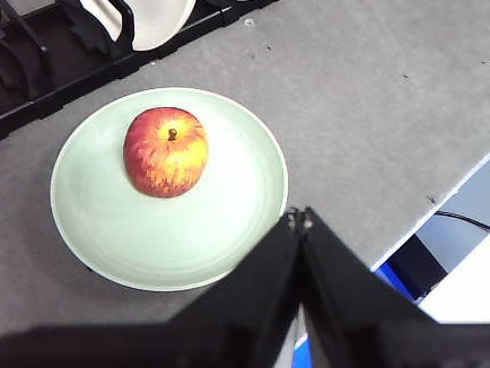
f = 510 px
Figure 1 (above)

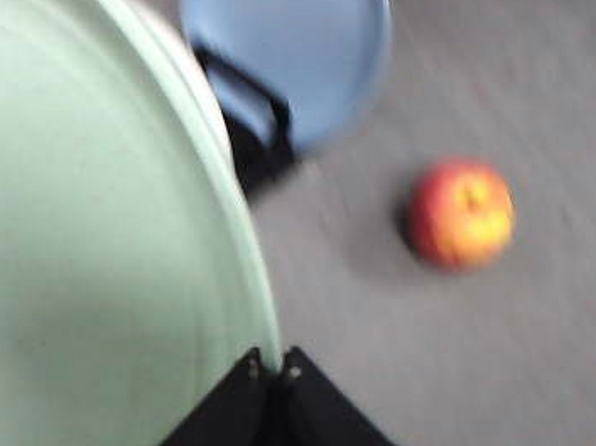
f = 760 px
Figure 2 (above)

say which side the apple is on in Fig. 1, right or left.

left

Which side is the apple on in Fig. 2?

right

